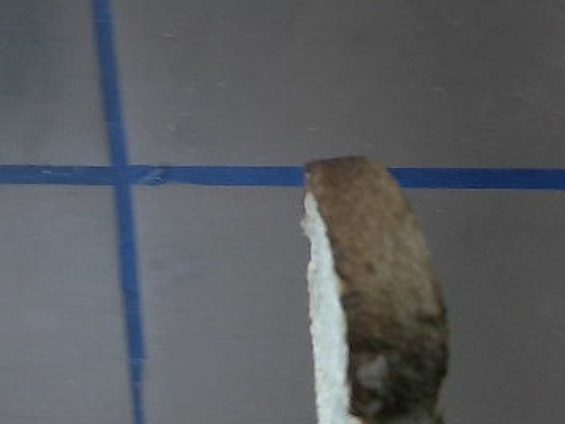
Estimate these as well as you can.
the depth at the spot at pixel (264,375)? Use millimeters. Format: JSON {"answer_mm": 395}
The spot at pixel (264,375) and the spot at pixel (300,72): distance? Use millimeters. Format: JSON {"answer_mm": 159}
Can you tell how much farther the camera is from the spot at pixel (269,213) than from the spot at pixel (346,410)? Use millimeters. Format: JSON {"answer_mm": 250}
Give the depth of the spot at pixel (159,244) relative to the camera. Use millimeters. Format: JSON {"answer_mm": 389}
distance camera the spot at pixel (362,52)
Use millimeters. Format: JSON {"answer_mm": 346}
